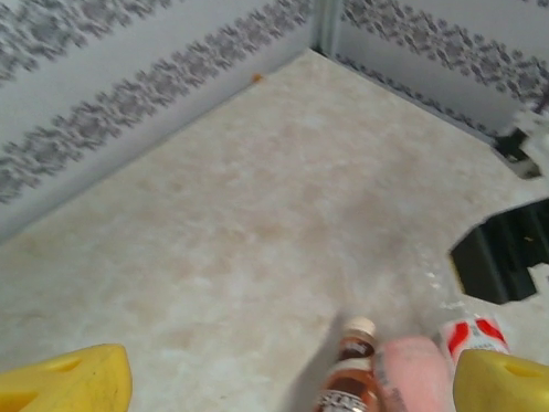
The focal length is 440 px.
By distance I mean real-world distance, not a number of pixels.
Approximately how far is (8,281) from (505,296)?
0.505m

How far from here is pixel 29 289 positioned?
490 millimetres

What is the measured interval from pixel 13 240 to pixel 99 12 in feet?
0.939

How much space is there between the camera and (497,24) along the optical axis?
591 millimetres

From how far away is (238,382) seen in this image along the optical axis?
42.7 centimetres

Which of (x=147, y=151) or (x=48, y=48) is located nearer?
(x=48, y=48)

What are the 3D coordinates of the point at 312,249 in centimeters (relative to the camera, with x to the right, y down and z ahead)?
(4.5, 5.2, 52.1)

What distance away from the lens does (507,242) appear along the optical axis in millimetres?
299

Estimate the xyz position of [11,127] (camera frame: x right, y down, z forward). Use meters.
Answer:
(-0.285, -0.085, 0.478)

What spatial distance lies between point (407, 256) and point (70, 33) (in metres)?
0.452

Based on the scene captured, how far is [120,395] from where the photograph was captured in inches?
3.58

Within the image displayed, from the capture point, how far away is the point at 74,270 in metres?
0.505

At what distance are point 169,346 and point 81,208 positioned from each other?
22.7 centimetres

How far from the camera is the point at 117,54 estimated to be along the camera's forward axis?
0.526 m

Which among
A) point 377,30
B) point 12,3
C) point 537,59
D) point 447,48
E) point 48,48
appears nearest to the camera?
point 12,3

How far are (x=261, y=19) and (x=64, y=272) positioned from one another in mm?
462

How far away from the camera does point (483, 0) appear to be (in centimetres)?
58.7

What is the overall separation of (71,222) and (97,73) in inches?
7.28

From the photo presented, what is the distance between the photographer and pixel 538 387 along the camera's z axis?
70mm

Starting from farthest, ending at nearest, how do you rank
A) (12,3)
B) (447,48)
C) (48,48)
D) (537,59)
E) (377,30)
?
(377,30), (447,48), (537,59), (48,48), (12,3)

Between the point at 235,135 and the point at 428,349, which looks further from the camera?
the point at 235,135

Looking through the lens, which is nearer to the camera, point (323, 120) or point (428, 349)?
point (428, 349)

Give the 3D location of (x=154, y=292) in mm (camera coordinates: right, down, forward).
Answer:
(-134, 96, 487)
